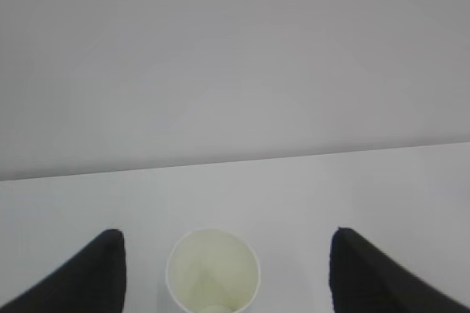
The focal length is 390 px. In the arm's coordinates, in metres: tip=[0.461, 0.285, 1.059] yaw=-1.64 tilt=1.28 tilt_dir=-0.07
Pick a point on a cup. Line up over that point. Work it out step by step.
Cup: pixel (213, 292)
Where the gripper would land: below the picture
Error right in the picture ≈ -0.005 m
Error up in the picture ≈ 0.170 m
Picture right, in the arm's axes = (cos(yaw), sin(yaw)) = (cos(-1.64), sin(-1.64)) = (-0.069, -0.998)
Picture up, in the arm's axes = (-sin(yaw), cos(yaw)) = (0.998, -0.069)
Move = error right · picture right + error up · picture up = -0.005 · (-0.069, -0.998) + 0.170 · (0.998, -0.069) = (0.170, -0.007) m
Target = tip + move = (0.461, 0.285) + (0.170, -0.007) = (0.631, 0.278) m
Length of the move = √(0.170² + (-0.007)²) = 0.170 m
Lined up before the move (within 0.02 m)? 0.170 ≥ 0.02, so no
